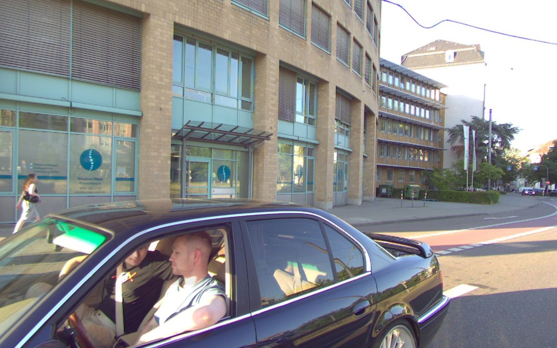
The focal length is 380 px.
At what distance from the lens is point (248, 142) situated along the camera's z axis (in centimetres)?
1635

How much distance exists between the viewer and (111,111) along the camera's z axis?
12463mm

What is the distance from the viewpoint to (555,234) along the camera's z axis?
43.9 feet

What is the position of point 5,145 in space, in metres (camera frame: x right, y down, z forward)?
(-7.95, -0.80, 10.56)

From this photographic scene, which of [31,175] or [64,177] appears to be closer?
[31,175]

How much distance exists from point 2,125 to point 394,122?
155 feet

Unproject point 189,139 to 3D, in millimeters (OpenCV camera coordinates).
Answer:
(-3393, -1269, 14195)

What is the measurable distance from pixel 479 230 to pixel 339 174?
1089 centimetres

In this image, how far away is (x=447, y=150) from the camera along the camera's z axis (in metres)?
63.7

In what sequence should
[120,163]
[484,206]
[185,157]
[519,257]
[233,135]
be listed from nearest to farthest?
[519,257] → [120,163] → [185,157] → [233,135] → [484,206]

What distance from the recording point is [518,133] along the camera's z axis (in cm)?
5523

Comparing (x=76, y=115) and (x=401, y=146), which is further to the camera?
(x=401, y=146)

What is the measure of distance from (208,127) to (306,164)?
698cm

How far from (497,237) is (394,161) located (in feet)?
132

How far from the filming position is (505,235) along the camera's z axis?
12816 millimetres

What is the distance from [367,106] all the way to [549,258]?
73.4ft

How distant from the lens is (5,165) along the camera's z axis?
10.6m

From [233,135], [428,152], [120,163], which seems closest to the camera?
[120,163]

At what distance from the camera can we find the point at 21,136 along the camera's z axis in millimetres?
10803

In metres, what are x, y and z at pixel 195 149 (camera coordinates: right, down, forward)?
(-3.58, -1.00, 16.17)

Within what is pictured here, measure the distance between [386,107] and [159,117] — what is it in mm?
41508

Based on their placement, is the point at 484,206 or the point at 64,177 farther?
the point at 484,206

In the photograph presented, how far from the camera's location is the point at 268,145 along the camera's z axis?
55.0 ft
